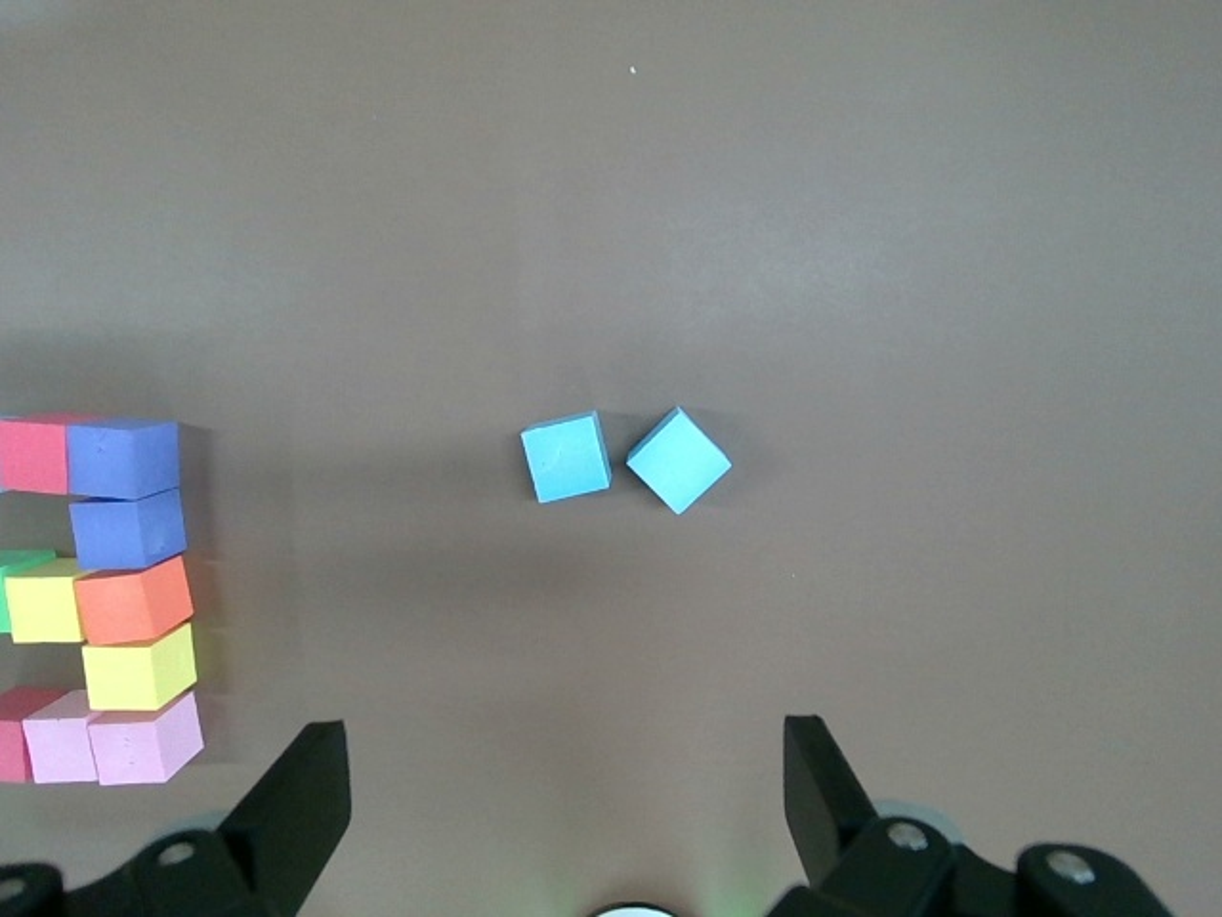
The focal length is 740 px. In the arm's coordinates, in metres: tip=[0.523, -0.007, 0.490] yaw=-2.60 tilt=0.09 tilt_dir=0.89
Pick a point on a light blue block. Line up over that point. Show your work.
Light blue block: at (676, 459)
Spot straight below the gripper: (641, 456)
Gap right in the image ≈ 0.029 m
Gap up in the image ≈ -0.002 m
Image right, in the arm's axes = (cos(yaw), sin(yaw)) = (cos(-2.60), sin(-2.60)) = (-0.857, -0.516)
Image up, in the arm's axes = (-sin(yaw), cos(yaw)) = (0.516, -0.857)
Move = gap right × image right + gap up × image up = 0.029 × (-0.857, -0.516) + (-0.002) × (0.516, -0.857) = (-0.026, -0.013) m
Target = tip + move = (0.523, -0.007) + (-0.026, -0.013) = (0.497, -0.020) m
Distance to move = √((-0.026)² + (-0.013)²) = 0.029 m
Lined up before moving (within 0.02 m)? 0.029 ≥ 0.02, so no
